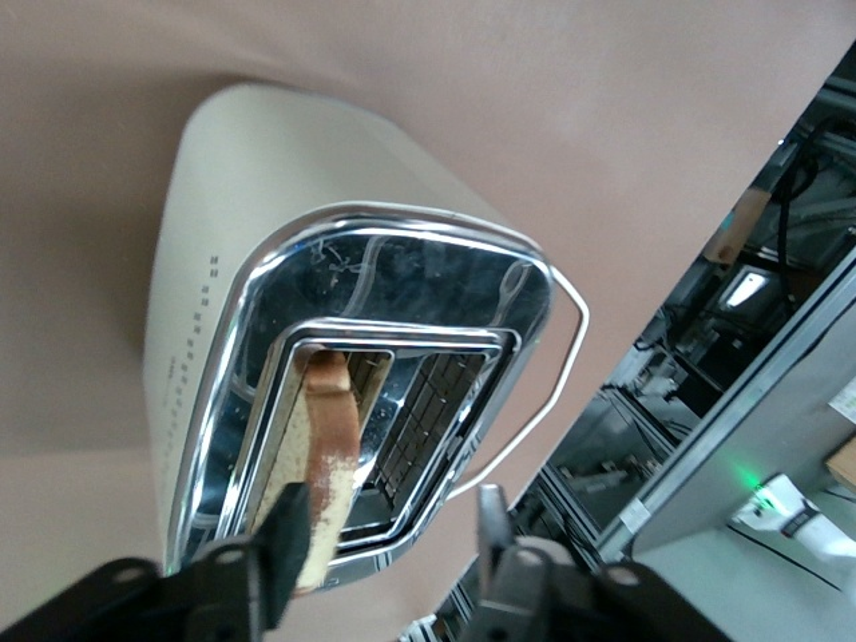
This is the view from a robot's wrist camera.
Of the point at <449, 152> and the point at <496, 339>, the point at <496, 339> is higher.
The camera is thirteen inches above the work surface.
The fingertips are nine inches off the work surface.
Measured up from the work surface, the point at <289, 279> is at seven inches.
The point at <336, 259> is seven inches above the work surface.
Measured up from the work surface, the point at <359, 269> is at seven inches.
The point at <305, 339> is seven inches above the work surface.
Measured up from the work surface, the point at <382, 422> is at seven inches.
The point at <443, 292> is seven inches above the work surface.
